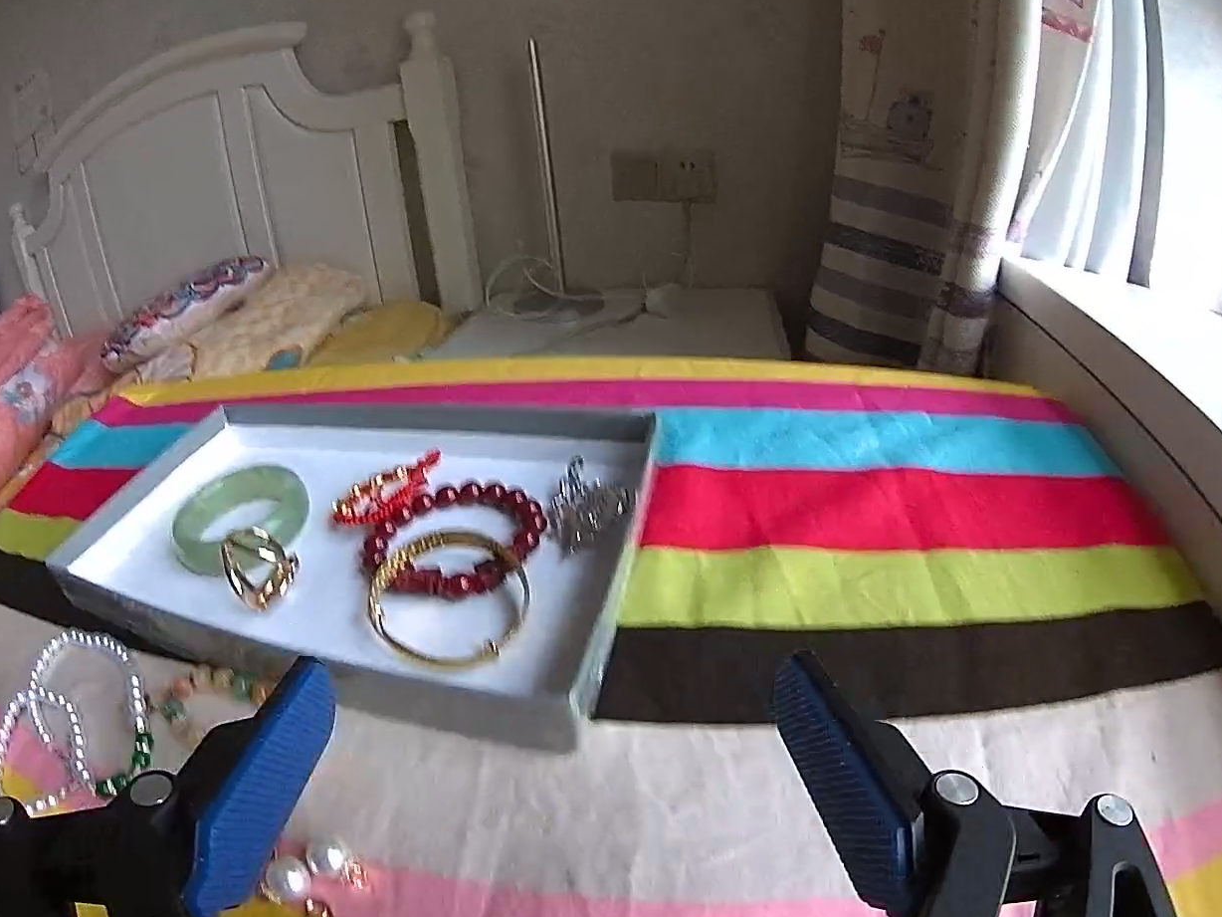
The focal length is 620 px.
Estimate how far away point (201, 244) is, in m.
1.13
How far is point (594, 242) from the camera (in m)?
1.01
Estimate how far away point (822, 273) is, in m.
0.69
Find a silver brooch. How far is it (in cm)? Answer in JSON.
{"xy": [582, 511], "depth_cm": 26.4}
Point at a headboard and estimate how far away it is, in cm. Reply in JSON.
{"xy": [212, 151], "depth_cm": 99.6}
